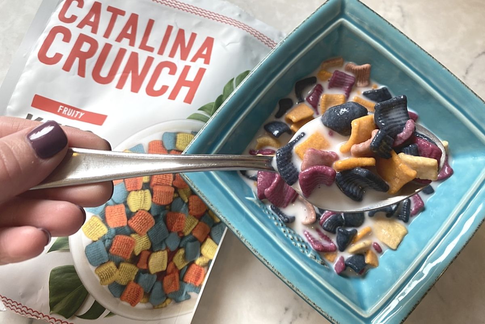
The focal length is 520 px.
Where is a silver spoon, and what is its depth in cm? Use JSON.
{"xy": [165, 165], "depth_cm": 20.0}
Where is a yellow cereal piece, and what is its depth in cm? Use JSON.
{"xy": [394, 172], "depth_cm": 21.1}
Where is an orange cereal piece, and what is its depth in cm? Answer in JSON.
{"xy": [353, 163], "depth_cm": 20.5}
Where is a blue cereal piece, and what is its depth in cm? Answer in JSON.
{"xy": [343, 116], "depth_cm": 21.8}
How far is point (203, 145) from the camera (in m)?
0.234
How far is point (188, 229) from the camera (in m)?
0.268
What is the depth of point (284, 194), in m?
0.247
